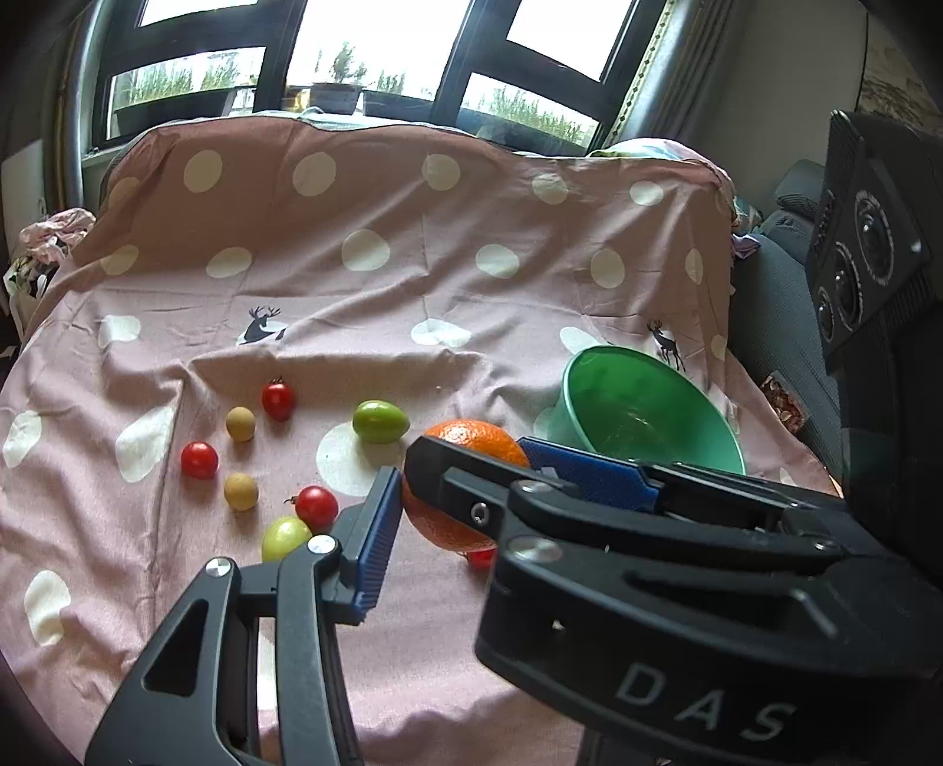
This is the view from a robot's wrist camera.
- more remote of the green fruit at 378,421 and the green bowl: green bowl
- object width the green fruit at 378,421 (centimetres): 4.5
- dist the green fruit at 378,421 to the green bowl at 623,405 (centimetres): 26.5
